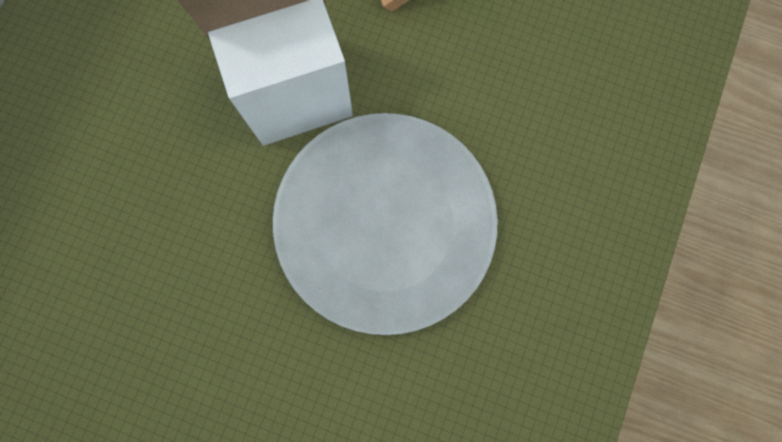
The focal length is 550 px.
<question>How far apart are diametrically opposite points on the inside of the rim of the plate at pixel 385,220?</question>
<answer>About 234 mm.</answer>
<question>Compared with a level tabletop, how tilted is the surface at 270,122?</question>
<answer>About 90 degrees.</answer>
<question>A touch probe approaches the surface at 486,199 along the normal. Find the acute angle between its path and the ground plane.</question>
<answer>About 63 degrees.</answer>
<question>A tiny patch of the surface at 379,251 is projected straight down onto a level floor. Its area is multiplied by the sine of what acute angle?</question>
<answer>About 90 degrees.</answer>
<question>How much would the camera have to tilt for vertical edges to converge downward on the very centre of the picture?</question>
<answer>About 9 degrees.</answer>
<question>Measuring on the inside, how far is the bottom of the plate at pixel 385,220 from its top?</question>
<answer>About 19 mm.</answer>
